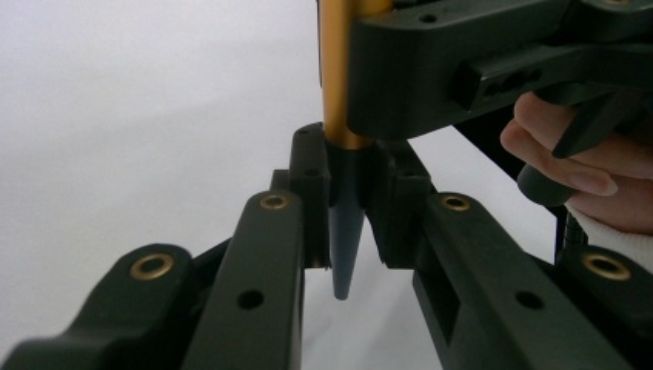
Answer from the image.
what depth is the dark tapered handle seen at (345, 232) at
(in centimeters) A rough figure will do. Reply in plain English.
From the viewpoint of this photo, the dark tapered handle seen at (345, 232) is 11 centimeters away.
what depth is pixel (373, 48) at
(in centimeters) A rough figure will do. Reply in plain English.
From the viewpoint of this photo, pixel (373, 48) is 6 centimeters away.
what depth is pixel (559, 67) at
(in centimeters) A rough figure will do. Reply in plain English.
From the viewpoint of this photo, pixel (559, 67) is 7 centimeters away.
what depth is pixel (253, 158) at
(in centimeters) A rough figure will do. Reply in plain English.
From the viewpoint of this photo, pixel (253, 158) is 22 centimeters away.
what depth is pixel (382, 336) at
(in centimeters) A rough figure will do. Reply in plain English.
From the viewpoint of this photo, pixel (382, 336) is 19 centimeters away.
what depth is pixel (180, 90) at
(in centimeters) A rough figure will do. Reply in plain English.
From the viewpoint of this photo, pixel (180, 90) is 23 centimeters away.
